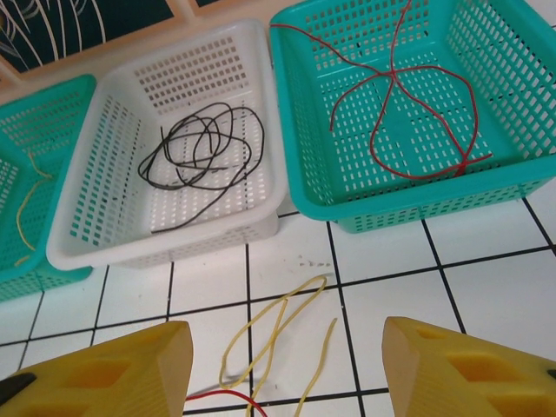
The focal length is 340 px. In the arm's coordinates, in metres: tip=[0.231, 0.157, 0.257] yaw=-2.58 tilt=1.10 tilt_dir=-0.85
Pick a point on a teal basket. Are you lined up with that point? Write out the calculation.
Teal basket: pixel (495, 43)
Going straight down, the gripper lands at: (372, 413)
Gap right in the picture ≈ 0.197 m
Gap up in the picture ≈ 0.341 m
Picture right, in the arm's axes = (cos(yaw), sin(yaw)) = (cos(-2.58), sin(-2.58)) = (-0.846, -0.533)
Picture up, in the arm's axes = (-sin(yaw), cos(yaw)) = (0.533, -0.846)
Move = gap right × picture right + gap up × picture up = 0.197 × (-0.846, -0.533) + 0.341 × (0.533, -0.846) = (0.015, -0.393) m
Goal = tip + move = (0.231, 0.157) + (0.015, -0.393) = (0.246, -0.236) m
Length of the move = √(0.015² + (-0.393)²) = 0.393 m
Lined up (within 0.02 m)? 0.393 ≥ 0.02, so no
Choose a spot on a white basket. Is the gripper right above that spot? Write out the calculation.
White basket: pixel (109, 212)
Going straight down, the gripper lands at: (372, 413)
Gap right in the picture ≈ -0.286 m
Gap up in the picture ≈ 0.226 m
Picture right, in the arm's axes = (cos(yaw), sin(yaw)) = (cos(-2.58), sin(-2.58)) = (-0.846, -0.533)
Picture up, in the arm's axes = (-sin(yaw), cos(yaw)) = (0.533, -0.846)
Move = gap right × picture right + gap up × picture up = -0.286 × (-0.846, -0.533) + 0.226 × (0.533, -0.846) = (0.362, -0.039) m
Goal = tip + move = (0.231, 0.157) + (0.362, -0.039) = (0.593, 0.118) m
Length of the move = √(0.362² + (-0.039)²) = 0.364 m
Lined up (within 0.02 m)? 0.364 ≥ 0.02, so no
